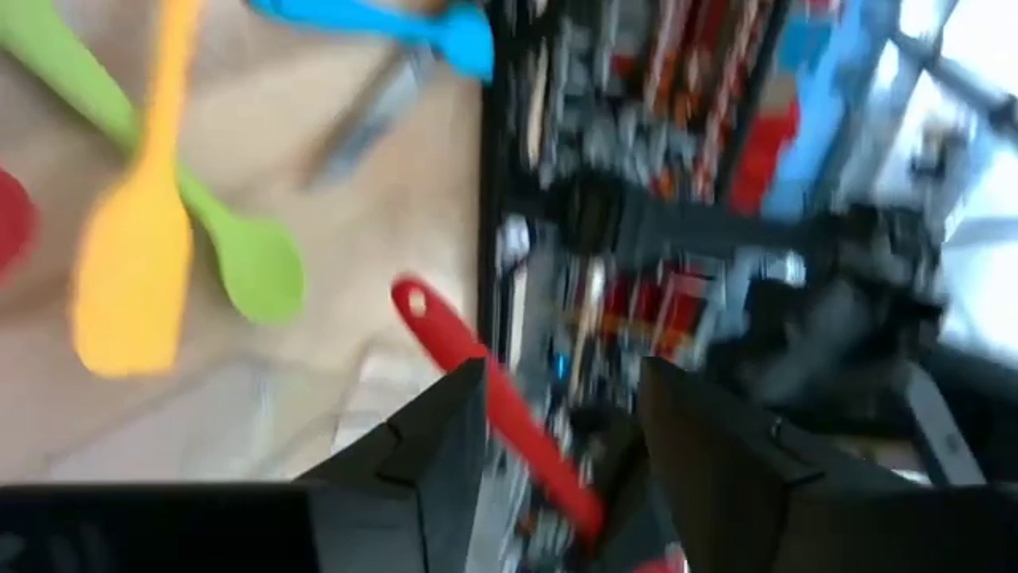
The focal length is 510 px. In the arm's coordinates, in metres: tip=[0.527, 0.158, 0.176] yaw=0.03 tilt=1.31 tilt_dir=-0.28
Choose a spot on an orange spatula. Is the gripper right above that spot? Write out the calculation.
Orange spatula: pixel (135, 241)
Going straight down, the gripper lands at: (28, 263)
Error right in the image ≈ 0.023 m
Error up in the image ≈ -0.005 m (as if seen from straight overhead; perspective puts the point's pixel above the landing spot)
Image right, in the arm's axes = (cos(yaw), sin(yaw)) = (cos(0.03), sin(0.03)) = (1.000, 0.030)
Image up, in the arm's axes = (-sin(yaw), cos(yaw)) = (-0.030, 1.000)
Move = error right × image right + error up × image up = 0.023 × (1.000, 0.030) + (-0.005) × (-0.030, 1.000) = (0.023, -0.004) m
Goal = tip + move = (0.527, 0.158) + (0.023, -0.004) = (0.550, 0.154) m
Length of the move = √(0.023² + (-0.004)²) = 0.023 m
Lined up (within 0.02 m)? 0.023 ≥ 0.02, so no
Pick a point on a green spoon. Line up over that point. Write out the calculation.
Green spoon: pixel (256, 247)
Going straight down, the gripper lands at: (28, 263)
Error right in the image ≈ 0.076 m
Error up in the image ≈ -0.041 m (as if seen from straight overhead; perspective puts the point's pixel above the landing spot)
Image right, in the arm's axes = (cos(yaw), sin(yaw)) = (cos(0.03), sin(0.03)) = (1.000, 0.030)
Image up, in the arm's axes = (-sin(yaw), cos(yaw)) = (-0.030, 1.000)
Move = error right × image right + error up × image up = 0.076 × (1.000, 0.030) + (-0.041) × (-0.030, 1.000) = (0.077, -0.039) m
Goal = tip + move = (0.527, 0.158) + (0.077, -0.039) = (0.604, 0.119) m
Length of the move = √(0.077² + (-0.039)²) = 0.086 m
Lined up already (within 0.02 m)? 0.086 ≥ 0.02, so no
